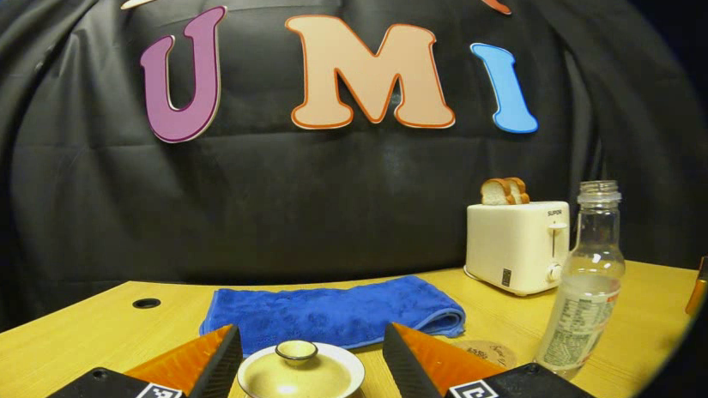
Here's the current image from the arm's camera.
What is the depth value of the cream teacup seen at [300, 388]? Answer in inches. 4.8in
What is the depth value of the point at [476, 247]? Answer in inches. 19.4in
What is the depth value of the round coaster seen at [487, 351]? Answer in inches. 8.7in
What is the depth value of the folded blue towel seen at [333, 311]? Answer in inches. 12.0in
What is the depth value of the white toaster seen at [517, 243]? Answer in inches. 14.2in
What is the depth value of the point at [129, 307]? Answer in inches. 12.1in
